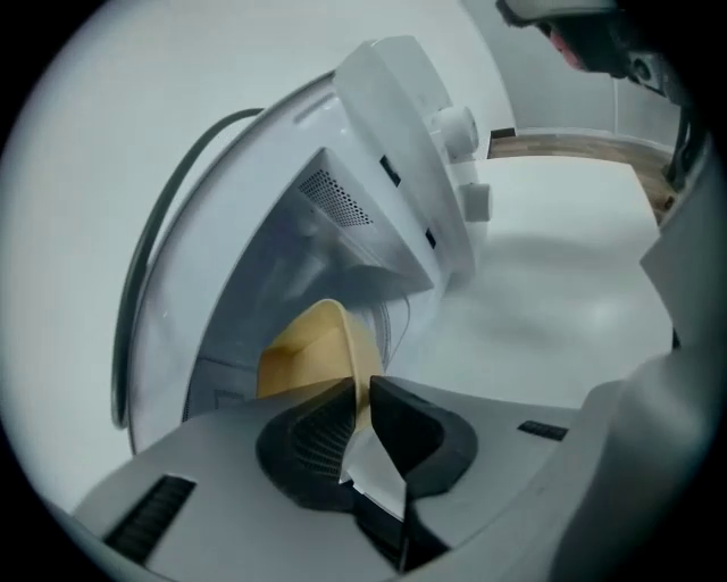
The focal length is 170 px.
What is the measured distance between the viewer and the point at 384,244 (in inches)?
6.18

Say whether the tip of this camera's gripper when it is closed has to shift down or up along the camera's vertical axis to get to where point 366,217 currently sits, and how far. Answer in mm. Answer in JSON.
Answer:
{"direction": "up", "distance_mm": 110}

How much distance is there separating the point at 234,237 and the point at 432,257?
16.5cm

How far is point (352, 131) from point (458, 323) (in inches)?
8.51

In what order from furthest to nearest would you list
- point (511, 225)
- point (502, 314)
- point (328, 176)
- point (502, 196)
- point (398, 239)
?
point (502, 196) → point (511, 225) → point (502, 314) → point (398, 239) → point (328, 176)

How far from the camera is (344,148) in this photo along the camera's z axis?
84 mm

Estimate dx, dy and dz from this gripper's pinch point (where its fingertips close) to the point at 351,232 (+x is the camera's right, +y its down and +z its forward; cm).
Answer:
(-2.1, -11.1, 5.2)

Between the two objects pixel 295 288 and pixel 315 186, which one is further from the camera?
pixel 295 288

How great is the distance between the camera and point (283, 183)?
6.9cm

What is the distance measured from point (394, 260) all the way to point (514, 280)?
0.505ft

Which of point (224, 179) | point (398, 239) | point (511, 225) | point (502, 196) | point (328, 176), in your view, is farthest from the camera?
point (502, 196)

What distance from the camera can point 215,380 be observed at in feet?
0.810

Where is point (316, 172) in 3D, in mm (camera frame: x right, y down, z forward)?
(-32, -79, 98)

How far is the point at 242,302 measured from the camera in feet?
0.917

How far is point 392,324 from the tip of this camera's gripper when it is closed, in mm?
101

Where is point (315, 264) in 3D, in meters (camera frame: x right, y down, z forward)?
(-0.102, -0.055, 0.342)

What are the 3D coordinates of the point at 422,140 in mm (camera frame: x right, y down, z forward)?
(37, -97, 87)

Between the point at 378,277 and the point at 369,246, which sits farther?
the point at 378,277

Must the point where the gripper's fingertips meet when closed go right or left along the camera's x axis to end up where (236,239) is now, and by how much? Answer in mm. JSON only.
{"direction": "left", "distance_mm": 63}

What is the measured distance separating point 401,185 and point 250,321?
0.337 meters

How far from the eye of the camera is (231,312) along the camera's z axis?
0.268 meters

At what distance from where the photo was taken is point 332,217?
5.91 inches

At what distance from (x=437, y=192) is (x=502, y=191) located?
0.241 metres

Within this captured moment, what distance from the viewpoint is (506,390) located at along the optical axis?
0.132 meters

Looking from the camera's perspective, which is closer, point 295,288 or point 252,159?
point 252,159

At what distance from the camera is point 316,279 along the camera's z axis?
351 millimetres

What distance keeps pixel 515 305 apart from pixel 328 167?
228 mm
